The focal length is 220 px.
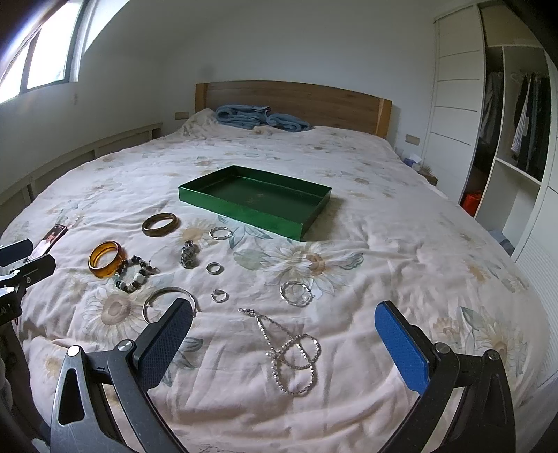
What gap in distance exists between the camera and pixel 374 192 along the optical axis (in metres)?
0.614

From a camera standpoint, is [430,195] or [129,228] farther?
[430,195]

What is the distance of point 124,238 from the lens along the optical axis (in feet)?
1.060

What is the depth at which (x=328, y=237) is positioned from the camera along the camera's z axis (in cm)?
38.4

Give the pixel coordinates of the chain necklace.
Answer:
(289, 352)

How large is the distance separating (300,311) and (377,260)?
0.546ft

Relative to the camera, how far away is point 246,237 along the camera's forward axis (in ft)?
1.189

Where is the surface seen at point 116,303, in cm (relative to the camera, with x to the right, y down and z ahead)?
(-21.7, 8.5, 20.7)

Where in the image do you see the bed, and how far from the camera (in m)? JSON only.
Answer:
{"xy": [401, 244], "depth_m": 0.383}

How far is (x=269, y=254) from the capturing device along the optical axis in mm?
330

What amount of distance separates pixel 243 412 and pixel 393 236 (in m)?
0.404

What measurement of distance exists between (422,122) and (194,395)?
2469 millimetres

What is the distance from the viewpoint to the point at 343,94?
1.567 meters

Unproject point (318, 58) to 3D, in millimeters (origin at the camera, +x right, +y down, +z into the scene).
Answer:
(315, -1643, 1438)

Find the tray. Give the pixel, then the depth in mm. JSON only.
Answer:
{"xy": [255, 195], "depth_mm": 509}

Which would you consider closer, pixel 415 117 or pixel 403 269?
pixel 403 269

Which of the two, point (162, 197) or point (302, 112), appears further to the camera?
point (302, 112)

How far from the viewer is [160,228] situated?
0.344m

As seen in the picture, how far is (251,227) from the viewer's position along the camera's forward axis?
0.393 meters

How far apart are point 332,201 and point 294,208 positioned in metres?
0.108
